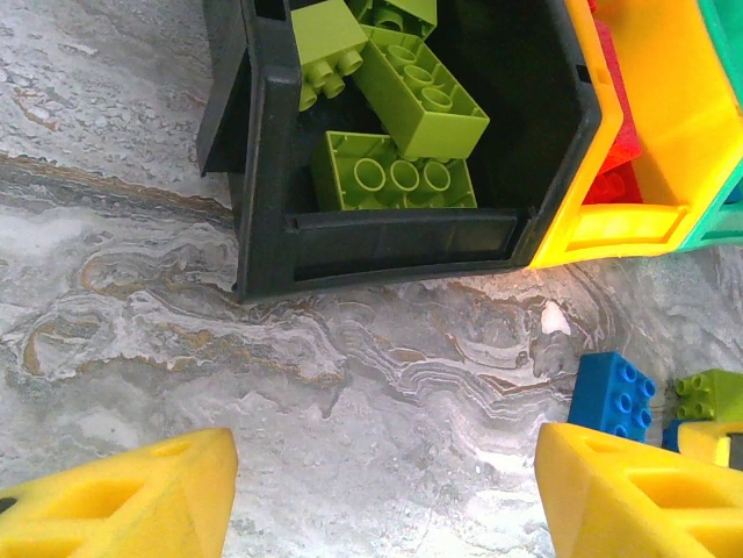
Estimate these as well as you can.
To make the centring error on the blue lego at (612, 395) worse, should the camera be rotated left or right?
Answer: Left
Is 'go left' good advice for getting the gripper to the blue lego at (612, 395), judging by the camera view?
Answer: No
